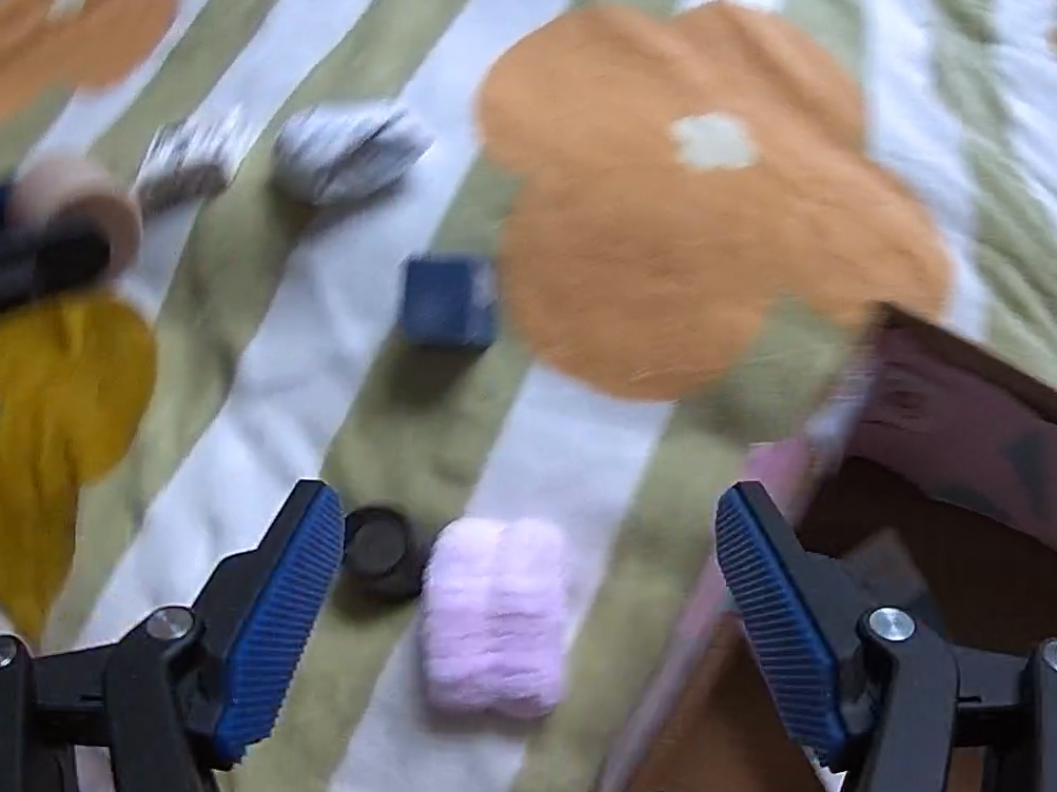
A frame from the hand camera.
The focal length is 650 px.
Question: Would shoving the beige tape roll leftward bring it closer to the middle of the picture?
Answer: No

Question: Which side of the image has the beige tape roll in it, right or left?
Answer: Left

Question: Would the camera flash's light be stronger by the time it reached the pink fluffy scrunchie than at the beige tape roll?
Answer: No

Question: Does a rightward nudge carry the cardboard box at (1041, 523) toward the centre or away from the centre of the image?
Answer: Away from the centre

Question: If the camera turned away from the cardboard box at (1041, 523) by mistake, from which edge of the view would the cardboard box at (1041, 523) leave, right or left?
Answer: Right

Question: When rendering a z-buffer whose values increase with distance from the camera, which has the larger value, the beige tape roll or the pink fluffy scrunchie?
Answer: The pink fluffy scrunchie

